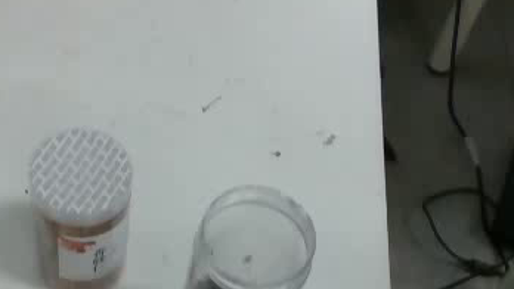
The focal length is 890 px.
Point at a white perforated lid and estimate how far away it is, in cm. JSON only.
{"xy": [80, 168], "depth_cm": 54.7}
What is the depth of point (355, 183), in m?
0.699
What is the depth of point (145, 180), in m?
0.685
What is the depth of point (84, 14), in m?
0.766
